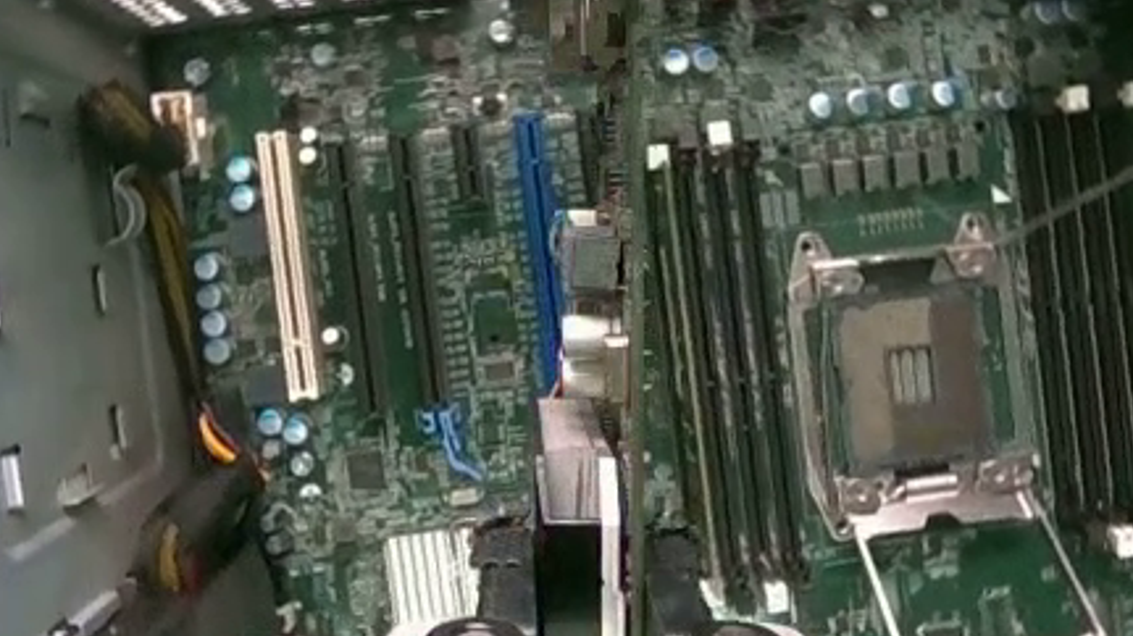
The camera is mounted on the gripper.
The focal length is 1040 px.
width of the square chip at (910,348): 4.6 cm
